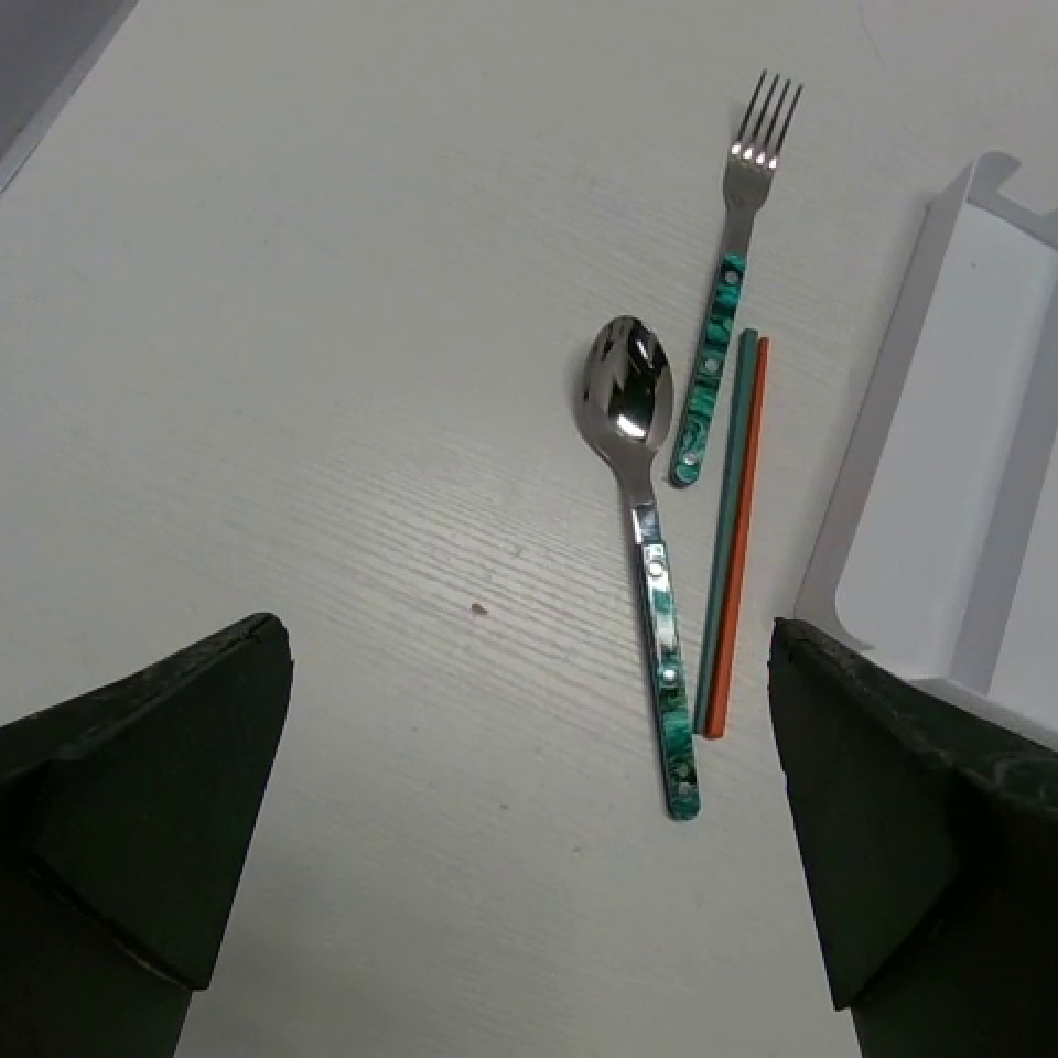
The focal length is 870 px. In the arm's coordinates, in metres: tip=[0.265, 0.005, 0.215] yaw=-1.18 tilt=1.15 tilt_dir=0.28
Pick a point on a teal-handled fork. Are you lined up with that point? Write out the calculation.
Teal-handled fork: at (752, 164)
Spot straight below the gripper: (424, 708)
Offset right in the picture ≈ 0.150 m
Offset up in the picture ≈ 0.270 m
Picture right, in the arm's axes = (cos(yaw), sin(yaw)) = (cos(-1.18), sin(-1.18)) = (0.381, -0.925)
Picture up, in the arm's axes = (-sin(yaw), cos(yaw)) = (0.925, 0.381)
Move = offset right · picture right + offset up · picture up = 0.150 · (0.381, -0.925) + 0.270 · (0.925, 0.381) = (0.307, -0.036) m
Goal = tip + move = (0.265, 0.005) + (0.307, -0.036) = (0.572, -0.031) m
Distance to move = √(0.307² + (-0.036)²) = 0.309 m
Lined up (within 0.02 m)? 0.309 ≥ 0.02, so no
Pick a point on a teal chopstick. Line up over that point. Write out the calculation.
Teal chopstick: at (746, 364)
Spot straight below the gripper: (424, 708)
Offset right in the picture ≈ 0.142 m
Offset up in the picture ≈ 0.160 m
Picture right, in the arm's axes = (cos(yaw), sin(yaw)) = (cos(-1.18), sin(-1.18)) = (0.381, -0.925)
Picture up, in the arm's axes = (-sin(yaw), cos(yaw)) = (0.925, 0.381)
Move = offset right · picture right + offset up · picture up = 0.142 · (0.381, -0.925) + 0.160 · (0.925, 0.381) = (0.202, -0.070) m
Goal = tip + move = (0.265, 0.005) + (0.202, -0.070) = (0.467, -0.065) m
Distance to move = √(0.202² + (-0.070)²) = 0.214 m
Already lined up (within 0.02 m)? 0.214 ≥ 0.02, so no
